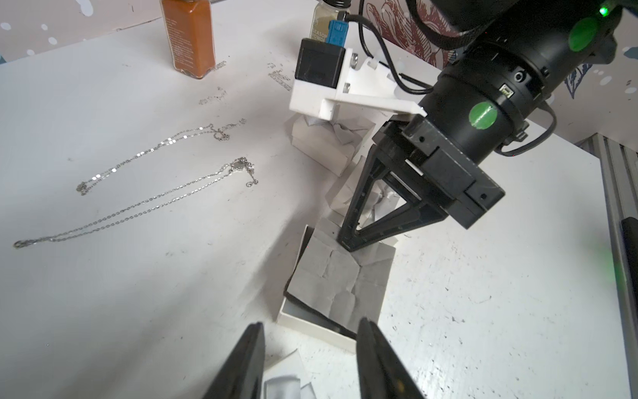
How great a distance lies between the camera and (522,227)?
0.330 m

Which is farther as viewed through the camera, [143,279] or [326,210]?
[326,210]

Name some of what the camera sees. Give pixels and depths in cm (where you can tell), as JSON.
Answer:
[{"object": "pale spice jar", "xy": [331, 12]}, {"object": "shorter necklace", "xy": [161, 144]}, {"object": "longer necklace", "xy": [143, 205]}, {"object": "orange spice jar", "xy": [188, 29], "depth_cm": 28.5}, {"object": "open box", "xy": [318, 322], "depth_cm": 19.6}]

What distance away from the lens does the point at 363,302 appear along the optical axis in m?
0.195

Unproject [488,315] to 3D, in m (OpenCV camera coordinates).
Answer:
(0.161, 0.102, 0.258)

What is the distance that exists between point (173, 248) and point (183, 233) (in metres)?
0.015

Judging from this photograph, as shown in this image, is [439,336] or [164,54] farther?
[164,54]

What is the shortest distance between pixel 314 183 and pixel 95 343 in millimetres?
216

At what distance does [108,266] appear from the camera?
0.201 m

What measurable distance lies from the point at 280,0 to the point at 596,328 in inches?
26.36

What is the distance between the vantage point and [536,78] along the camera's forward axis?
14.6 cm

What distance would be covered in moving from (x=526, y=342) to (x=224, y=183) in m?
0.321

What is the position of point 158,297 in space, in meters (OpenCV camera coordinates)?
(-0.124, 0.071, 0.199)

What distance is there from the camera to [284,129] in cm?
32.5

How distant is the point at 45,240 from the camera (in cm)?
19.9

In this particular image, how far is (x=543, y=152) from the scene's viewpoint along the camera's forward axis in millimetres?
434

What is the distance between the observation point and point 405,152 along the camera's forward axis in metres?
0.169

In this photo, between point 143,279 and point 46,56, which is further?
point 46,56
